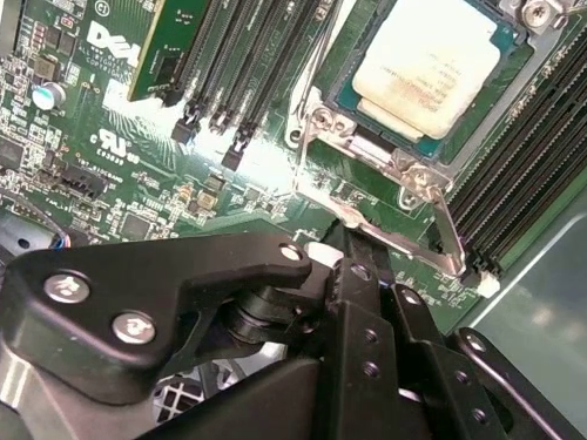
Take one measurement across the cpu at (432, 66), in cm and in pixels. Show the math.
Physical span ≈ 4.3 cm
Edge pixels: (378, 31), (476, 95)
Apparent span = √((476 − 378)² + (95 − 31)²) = 117 px
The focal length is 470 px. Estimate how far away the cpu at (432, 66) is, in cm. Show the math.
Distance from the camera = focal length × physical span ÷ apparent span = 470 × 4.3 ÷ 117 = 17.3 cm
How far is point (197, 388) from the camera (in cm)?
26.7
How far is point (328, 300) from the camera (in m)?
0.113
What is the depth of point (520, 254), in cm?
21.5
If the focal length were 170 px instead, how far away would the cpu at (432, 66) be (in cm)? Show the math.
Distance from the camera = focal length × physical span ÷ apparent span = 170 × 4.3 ÷ 117 = 6.2 cm
